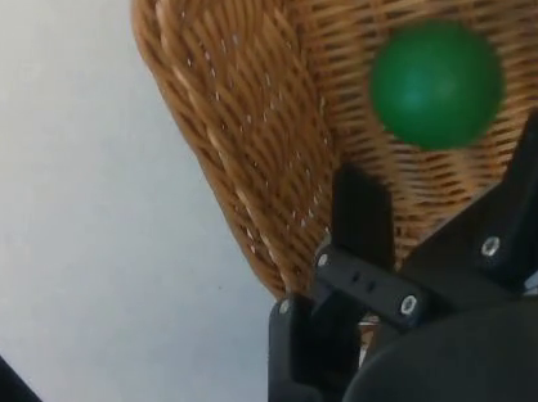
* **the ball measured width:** 1.8 in
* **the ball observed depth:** 9.8 in
